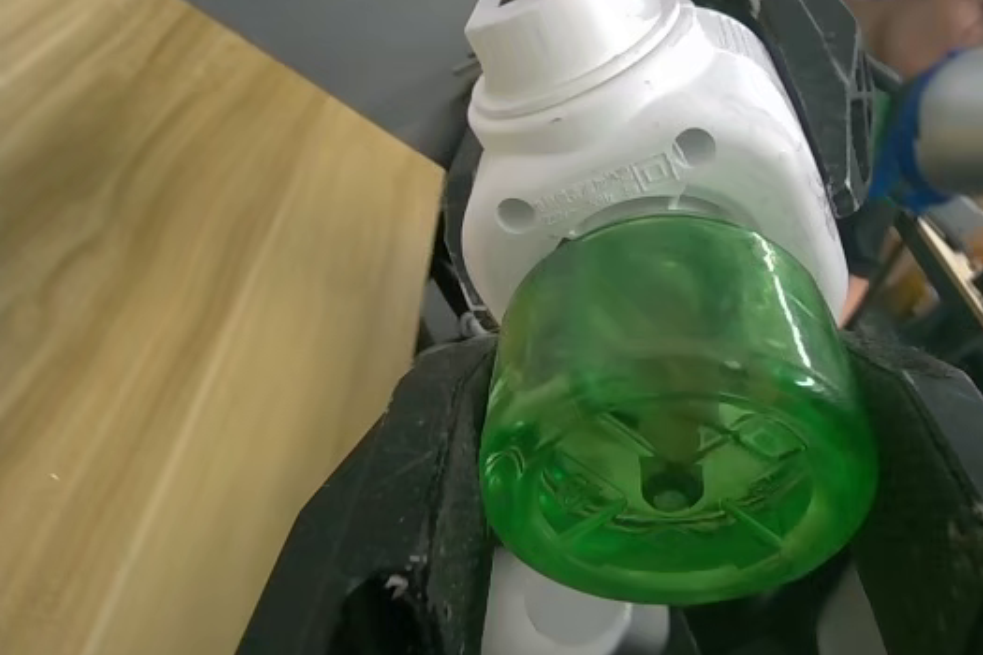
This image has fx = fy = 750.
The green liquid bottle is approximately 3.8 cm in width.
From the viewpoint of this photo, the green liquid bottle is 7.1 cm away.
